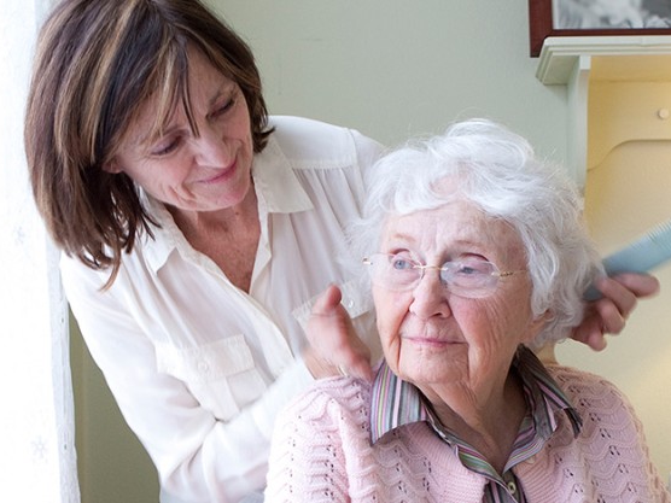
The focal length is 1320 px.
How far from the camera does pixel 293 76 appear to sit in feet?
7.71

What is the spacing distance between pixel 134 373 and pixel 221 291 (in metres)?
0.16

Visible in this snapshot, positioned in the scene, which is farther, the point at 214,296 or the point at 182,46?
the point at 214,296

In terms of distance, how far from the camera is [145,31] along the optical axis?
1.43 meters

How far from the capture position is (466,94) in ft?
7.74

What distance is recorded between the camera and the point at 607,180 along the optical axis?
7.68ft

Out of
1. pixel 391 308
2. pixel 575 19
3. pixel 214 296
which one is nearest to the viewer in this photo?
pixel 391 308

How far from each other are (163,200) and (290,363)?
0.27 metres

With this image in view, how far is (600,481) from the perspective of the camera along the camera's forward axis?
5.01ft

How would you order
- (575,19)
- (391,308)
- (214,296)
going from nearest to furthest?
1. (391,308)
2. (214,296)
3. (575,19)

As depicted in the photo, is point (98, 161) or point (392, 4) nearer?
point (98, 161)

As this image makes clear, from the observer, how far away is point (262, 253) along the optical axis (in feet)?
5.49

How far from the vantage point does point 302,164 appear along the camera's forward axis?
173cm

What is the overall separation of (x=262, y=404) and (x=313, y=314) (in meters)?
0.16

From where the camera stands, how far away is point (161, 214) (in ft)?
5.48

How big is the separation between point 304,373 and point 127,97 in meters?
0.40

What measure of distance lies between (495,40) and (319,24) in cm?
31

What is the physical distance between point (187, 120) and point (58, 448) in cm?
47

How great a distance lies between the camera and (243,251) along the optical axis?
1.72 metres

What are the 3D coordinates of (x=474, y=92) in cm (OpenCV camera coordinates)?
(25, -28, 236)

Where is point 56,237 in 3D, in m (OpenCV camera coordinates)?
(-0.33, -0.02, 1.55)

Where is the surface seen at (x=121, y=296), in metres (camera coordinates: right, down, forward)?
(-0.28, 0.06, 1.69)
